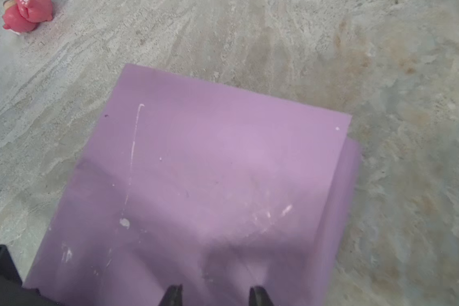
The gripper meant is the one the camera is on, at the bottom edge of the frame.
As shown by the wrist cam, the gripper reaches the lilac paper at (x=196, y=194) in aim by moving up.
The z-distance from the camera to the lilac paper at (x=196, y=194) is 12 centimeters.
